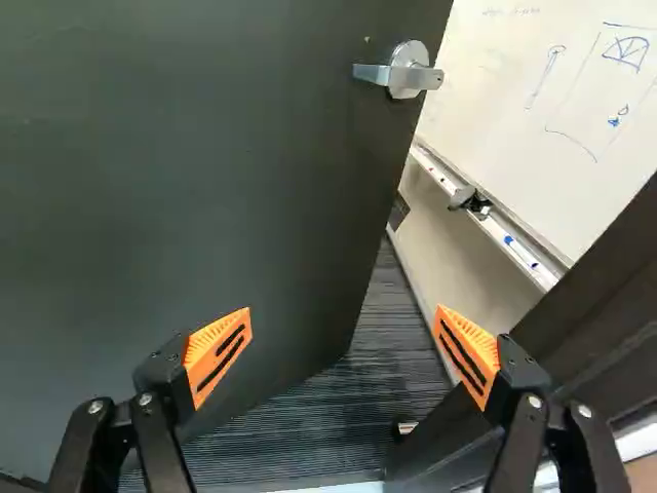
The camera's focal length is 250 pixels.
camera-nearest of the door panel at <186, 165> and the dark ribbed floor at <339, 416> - The door panel.
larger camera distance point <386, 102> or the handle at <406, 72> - Point <386, 102>.
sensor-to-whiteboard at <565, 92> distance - 574 millimeters.
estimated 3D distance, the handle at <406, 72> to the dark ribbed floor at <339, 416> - 992 millimeters.
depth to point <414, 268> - 1422 millimeters.
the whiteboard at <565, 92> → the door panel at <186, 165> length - 840 millimeters.
